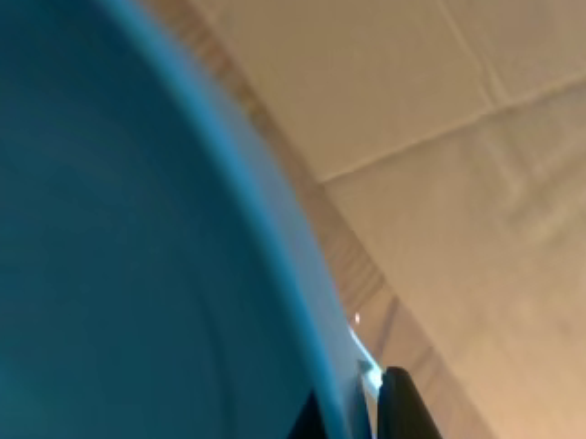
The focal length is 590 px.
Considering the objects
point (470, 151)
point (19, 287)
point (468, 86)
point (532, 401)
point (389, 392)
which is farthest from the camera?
point (532, 401)

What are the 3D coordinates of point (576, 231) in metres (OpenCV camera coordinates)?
(0.195, 0.008, 0.389)

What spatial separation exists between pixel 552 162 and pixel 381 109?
12.0 centimetres

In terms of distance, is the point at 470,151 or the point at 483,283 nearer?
the point at 470,151

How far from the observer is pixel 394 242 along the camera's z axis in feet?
1.58

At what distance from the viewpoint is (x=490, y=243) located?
1.421 ft

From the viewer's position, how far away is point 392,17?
0.36 metres

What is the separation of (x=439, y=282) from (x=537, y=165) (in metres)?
0.14

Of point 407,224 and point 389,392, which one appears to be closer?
point 389,392

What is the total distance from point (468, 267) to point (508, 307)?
0.156 ft

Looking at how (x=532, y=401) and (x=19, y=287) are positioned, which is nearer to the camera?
(x=19, y=287)

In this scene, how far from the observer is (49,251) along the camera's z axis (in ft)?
0.42

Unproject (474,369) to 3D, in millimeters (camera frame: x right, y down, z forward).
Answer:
(166, 137, 527)

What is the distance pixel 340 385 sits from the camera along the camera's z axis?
0.08m

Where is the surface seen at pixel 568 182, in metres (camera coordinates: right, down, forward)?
(0.181, -0.024, 0.370)

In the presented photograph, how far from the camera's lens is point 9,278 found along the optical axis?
132 mm

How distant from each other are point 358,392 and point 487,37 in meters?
0.31

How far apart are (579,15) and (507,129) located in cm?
8.5

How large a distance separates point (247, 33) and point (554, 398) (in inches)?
15.64

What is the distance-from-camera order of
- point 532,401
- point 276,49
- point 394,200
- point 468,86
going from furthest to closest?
point 532,401
point 394,200
point 276,49
point 468,86

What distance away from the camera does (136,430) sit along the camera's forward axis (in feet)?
0.42

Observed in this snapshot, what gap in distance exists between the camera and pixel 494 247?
43.2 centimetres

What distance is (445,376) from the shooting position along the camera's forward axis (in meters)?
0.55
